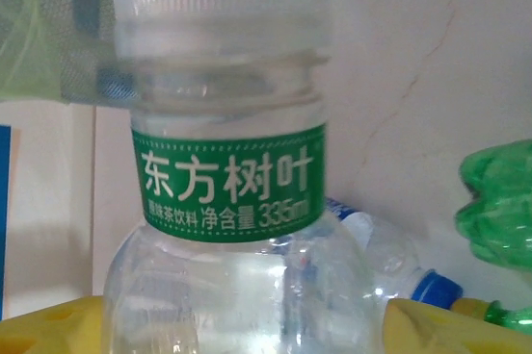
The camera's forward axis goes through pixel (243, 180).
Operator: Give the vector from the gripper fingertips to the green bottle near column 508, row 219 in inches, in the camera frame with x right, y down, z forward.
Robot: (4.5, -0.7, 2.7)
